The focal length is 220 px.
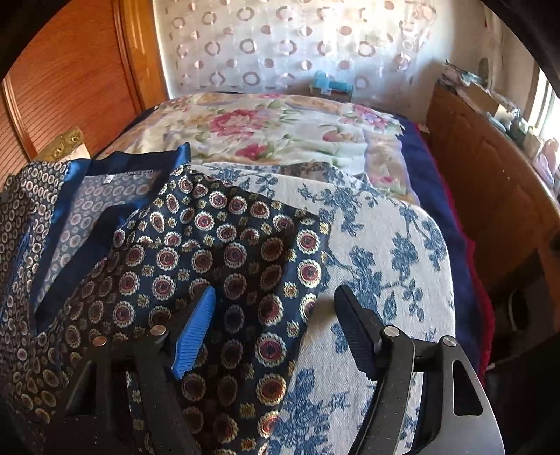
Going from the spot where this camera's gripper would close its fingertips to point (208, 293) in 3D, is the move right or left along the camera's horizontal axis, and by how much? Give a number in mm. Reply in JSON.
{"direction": "left", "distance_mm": 36}

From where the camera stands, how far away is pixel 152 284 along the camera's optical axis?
0.110 metres

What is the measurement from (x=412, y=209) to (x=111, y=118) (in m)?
1.276

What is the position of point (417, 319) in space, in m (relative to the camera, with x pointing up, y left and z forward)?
(-0.056, -0.088, 0.105)

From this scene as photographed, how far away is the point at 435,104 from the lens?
3.843 ft

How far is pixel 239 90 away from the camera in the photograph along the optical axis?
1620 mm

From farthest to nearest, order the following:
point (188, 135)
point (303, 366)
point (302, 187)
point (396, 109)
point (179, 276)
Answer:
point (396, 109) > point (188, 135) > point (302, 187) > point (179, 276) > point (303, 366)

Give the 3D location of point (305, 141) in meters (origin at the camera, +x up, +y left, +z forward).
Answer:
(0.316, -0.102, 0.715)

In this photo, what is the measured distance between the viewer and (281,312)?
9.6cm

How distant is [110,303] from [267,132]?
0.806 m

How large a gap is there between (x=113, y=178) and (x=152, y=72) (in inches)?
81.37

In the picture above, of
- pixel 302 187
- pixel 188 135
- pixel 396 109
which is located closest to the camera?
pixel 302 187

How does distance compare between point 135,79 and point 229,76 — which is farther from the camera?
point 229,76

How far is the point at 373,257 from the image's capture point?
0.437 feet

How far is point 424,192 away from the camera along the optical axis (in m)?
0.549

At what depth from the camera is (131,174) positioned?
0.193 m

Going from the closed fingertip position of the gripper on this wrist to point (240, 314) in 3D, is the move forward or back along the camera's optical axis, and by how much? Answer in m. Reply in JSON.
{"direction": "back", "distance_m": 0.027}

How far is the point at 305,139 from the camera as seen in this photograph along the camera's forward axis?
73.7 cm

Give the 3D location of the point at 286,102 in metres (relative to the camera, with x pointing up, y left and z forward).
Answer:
(0.648, -0.047, 0.944)

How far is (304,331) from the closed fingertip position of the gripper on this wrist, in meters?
0.037

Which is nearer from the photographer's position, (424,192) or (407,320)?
(407,320)

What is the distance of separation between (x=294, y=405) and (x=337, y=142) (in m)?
0.782

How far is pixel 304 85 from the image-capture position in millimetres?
1491

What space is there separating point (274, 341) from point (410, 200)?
1.965 feet

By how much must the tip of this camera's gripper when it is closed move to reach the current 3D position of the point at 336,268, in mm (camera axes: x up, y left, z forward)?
(13, -36, 1)

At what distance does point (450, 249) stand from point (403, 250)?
0.469 meters

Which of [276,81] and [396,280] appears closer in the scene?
[396,280]
